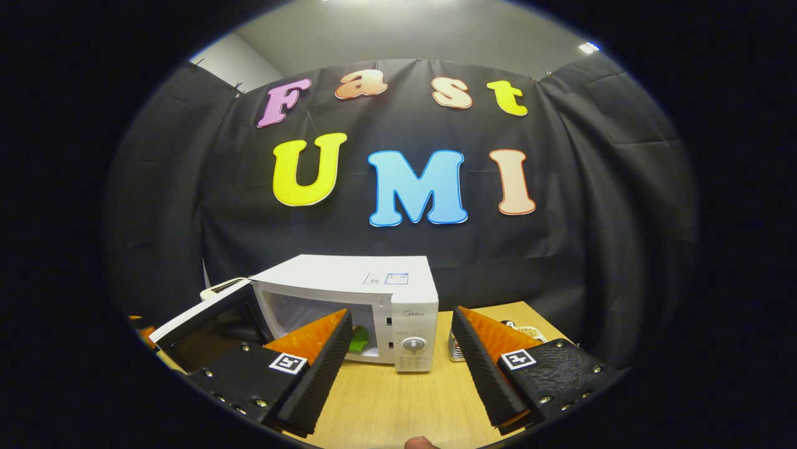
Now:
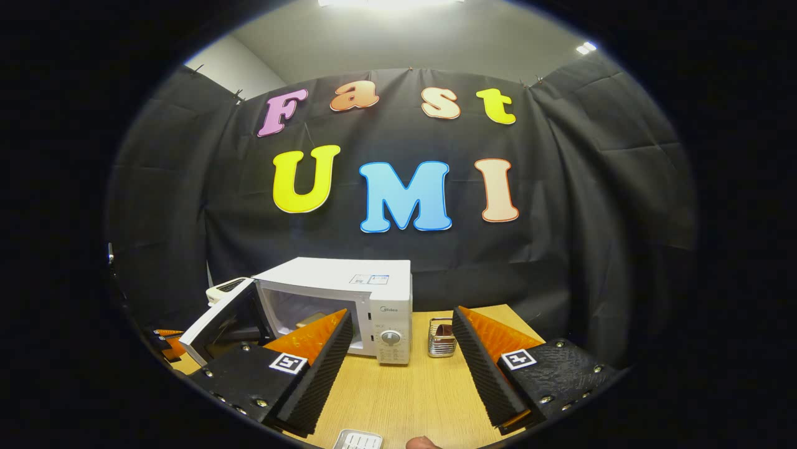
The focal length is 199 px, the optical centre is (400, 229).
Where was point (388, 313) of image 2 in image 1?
[412, 318]
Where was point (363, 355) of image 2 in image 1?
[379, 363]
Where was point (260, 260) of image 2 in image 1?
[259, 258]
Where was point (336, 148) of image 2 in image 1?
[342, 136]
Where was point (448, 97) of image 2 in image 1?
[458, 87]
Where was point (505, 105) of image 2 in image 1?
[516, 97]
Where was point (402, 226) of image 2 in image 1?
[415, 219]
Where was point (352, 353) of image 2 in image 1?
[366, 361]
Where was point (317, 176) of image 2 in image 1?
[322, 166]
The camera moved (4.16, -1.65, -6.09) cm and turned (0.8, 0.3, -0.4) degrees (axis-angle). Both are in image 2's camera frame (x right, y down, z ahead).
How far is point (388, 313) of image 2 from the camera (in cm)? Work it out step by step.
Same point in image 1: (412, 318)
Lens distortion: too large to triangulate
Depth by eye: about 35.8 cm
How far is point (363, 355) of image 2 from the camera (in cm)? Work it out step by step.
Same point in image 1: (379, 363)
Lens distortion: too large to triangulate
Depth by eye: about 41.2 cm
